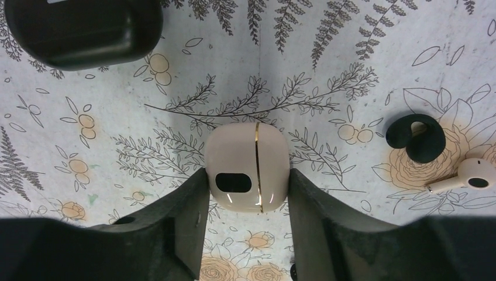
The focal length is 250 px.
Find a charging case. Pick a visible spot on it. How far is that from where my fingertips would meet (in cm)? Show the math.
Where the fingertips would meet: at (249, 174), depth: about 14.9 cm
Charging case: at (247, 166), depth: about 12.5 cm
Ahead = object depth - fingertip depth = 12.5 - 14.9 = -2.4 cm
Right of the fingertips: about -0.1 cm
Down from the fingertips: about -0.7 cm
Total distance = sqrt(ahead^2 + right^2 + down^2) = sqrt((-2.4)^2 + (-0.1)^2 + (-0.7)^2) = 2.5 cm
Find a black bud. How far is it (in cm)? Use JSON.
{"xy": [416, 136], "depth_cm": 12.9}
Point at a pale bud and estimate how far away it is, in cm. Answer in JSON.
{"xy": [471, 177], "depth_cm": 12.7}
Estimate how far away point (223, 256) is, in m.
0.194
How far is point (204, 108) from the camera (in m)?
0.138
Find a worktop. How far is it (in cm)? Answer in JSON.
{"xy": [351, 58], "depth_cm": 12.0}
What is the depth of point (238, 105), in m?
0.136
